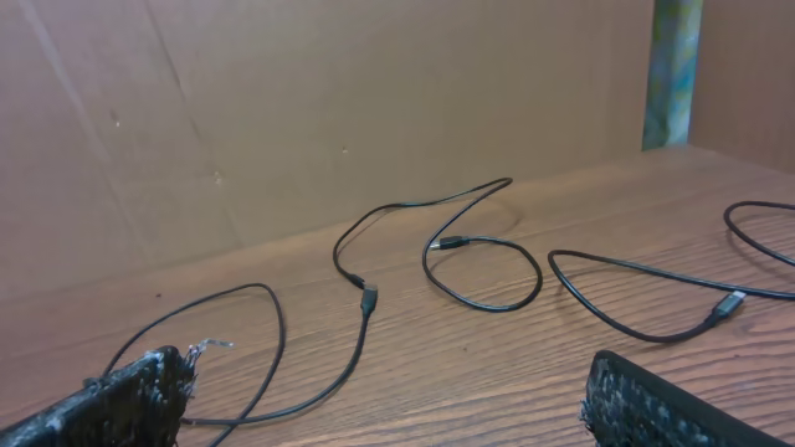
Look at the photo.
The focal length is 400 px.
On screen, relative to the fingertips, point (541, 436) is lower.
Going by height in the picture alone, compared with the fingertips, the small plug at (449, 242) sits higher.
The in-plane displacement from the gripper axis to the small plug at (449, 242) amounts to 3 inches right and 6 inches down.
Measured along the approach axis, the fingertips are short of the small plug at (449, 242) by 15 inches.
